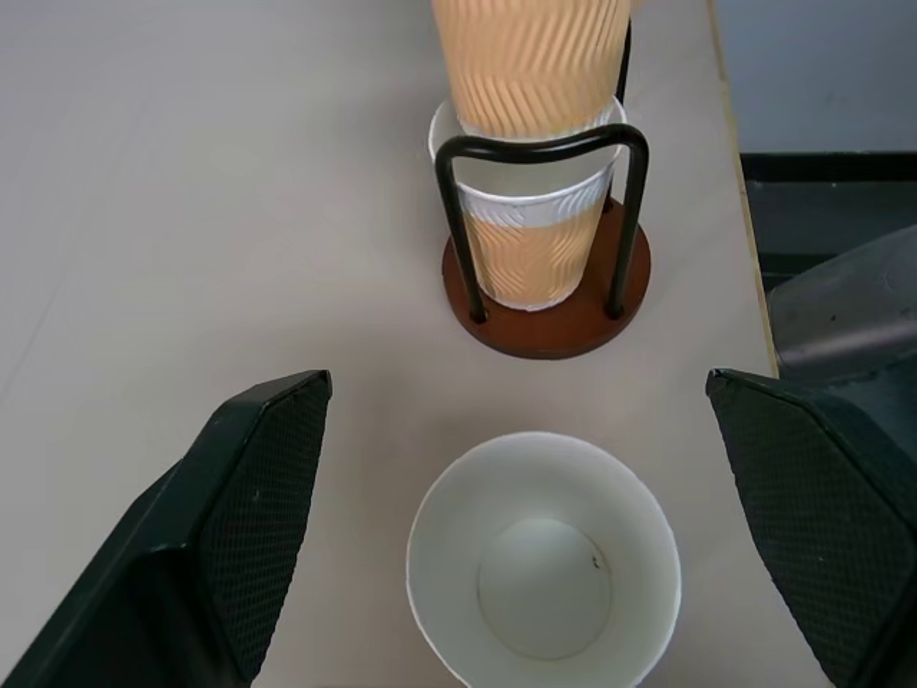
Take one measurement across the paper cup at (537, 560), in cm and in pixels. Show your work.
Physical size ≈ 7.7 cm
Edges: (407, 560), (678, 560)
Apparent size = 678 - 407 = 271 px
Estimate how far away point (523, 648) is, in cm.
21.6
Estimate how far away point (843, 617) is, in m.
0.068
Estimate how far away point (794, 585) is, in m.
0.077
